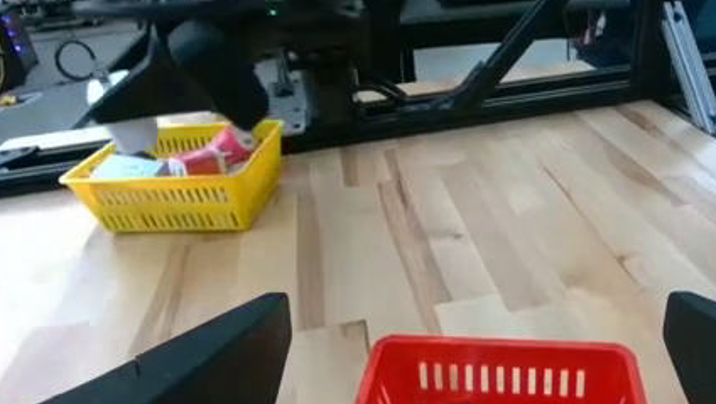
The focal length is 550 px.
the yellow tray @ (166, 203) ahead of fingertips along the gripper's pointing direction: 31 centimetres.
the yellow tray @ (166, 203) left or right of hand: Left.
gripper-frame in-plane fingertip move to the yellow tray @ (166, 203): Left: 22 centimetres / down: 8 centimetres.
